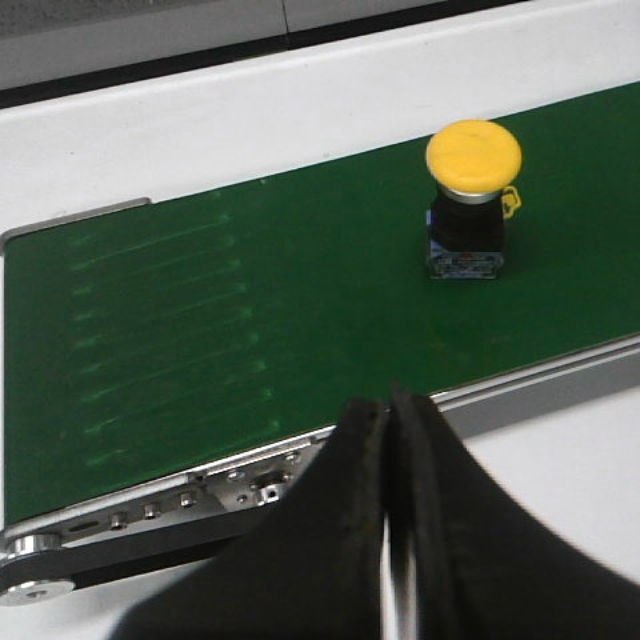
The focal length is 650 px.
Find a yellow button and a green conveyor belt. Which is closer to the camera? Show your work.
Yellow button: at (474, 156), depth ≈ 25.6 cm
Green conveyor belt: at (192, 330), depth ≈ 30.8 cm
Comparison: 25.6 < 30.8
Closer to the camera: yellow button
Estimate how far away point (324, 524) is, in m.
0.07
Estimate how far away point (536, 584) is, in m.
0.06
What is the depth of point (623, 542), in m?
0.32
